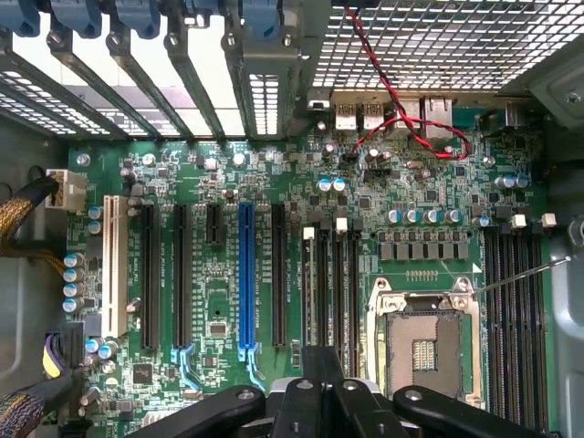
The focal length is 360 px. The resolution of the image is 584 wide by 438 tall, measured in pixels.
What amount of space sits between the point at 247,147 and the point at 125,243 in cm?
10.0

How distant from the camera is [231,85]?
157 mm

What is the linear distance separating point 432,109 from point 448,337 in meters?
0.15

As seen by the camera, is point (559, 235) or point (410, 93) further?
point (559, 235)

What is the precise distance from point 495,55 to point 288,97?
0.10 metres

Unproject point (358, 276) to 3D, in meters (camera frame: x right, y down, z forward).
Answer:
(0.043, 0.034, 0.232)

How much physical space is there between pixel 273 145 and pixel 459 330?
17.5 cm

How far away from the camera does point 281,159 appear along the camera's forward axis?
240mm

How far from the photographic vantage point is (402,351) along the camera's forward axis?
9.27 inches

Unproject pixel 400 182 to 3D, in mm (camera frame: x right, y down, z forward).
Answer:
(74, -28, 243)

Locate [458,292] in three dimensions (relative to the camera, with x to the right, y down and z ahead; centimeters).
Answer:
(11.3, 4.7, 24.0)

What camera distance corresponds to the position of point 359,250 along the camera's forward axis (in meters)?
0.24

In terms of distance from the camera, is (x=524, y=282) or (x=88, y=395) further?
(x=524, y=282)

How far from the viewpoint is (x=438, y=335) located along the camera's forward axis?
0.24 metres

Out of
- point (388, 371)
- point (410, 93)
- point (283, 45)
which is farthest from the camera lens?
point (388, 371)

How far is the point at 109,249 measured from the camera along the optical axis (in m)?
0.22

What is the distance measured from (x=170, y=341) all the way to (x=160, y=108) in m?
0.14

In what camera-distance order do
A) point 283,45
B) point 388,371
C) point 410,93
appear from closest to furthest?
point 283,45, point 410,93, point 388,371

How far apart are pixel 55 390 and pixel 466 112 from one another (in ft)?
0.92

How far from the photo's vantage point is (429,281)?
24.0 cm

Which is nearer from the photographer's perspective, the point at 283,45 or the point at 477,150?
the point at 283,45

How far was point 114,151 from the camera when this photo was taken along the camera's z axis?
23.4 cm

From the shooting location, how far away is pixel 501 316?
0.24m
